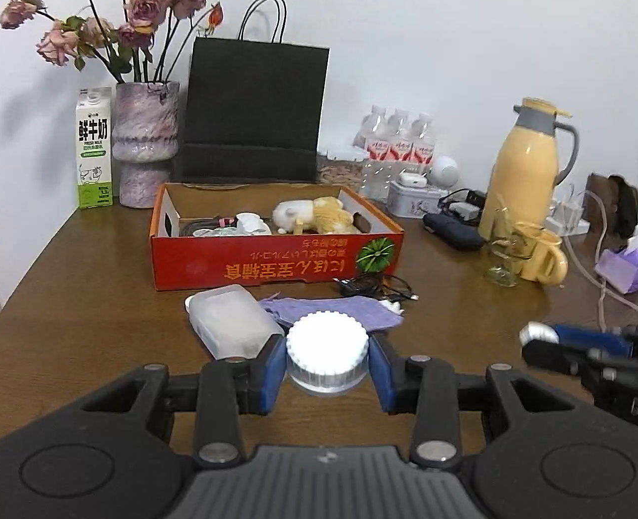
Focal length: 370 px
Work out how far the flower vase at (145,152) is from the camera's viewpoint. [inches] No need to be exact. 23
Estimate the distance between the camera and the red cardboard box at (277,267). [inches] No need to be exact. 18
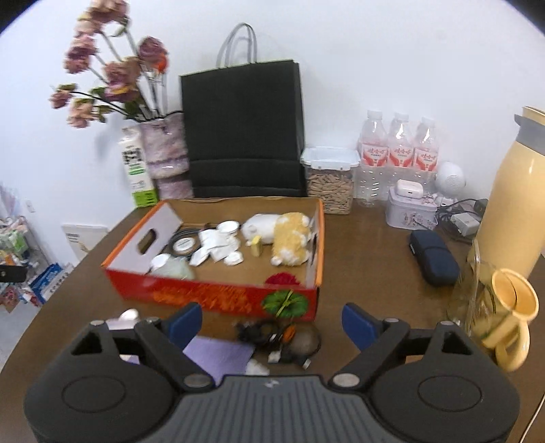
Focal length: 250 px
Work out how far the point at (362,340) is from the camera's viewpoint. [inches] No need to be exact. 4
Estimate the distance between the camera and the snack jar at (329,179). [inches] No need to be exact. 19
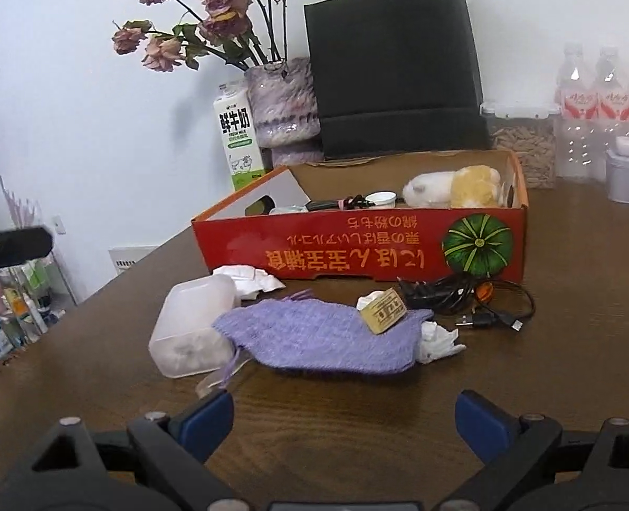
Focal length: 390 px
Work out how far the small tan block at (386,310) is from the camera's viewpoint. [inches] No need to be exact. 11
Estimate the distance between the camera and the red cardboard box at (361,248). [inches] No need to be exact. 13
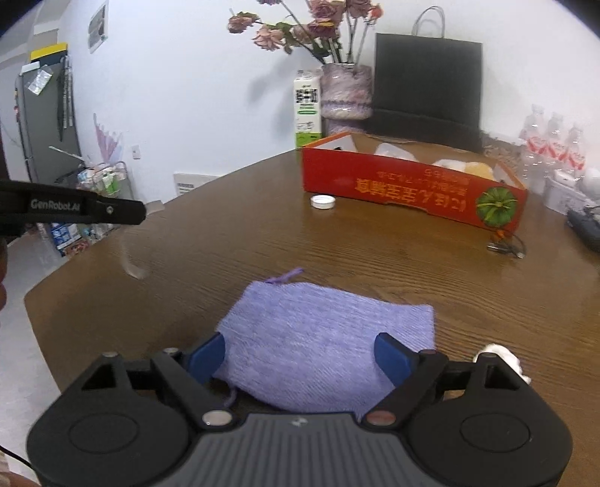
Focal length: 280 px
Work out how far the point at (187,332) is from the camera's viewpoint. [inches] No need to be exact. 8
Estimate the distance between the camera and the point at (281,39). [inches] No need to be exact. 19
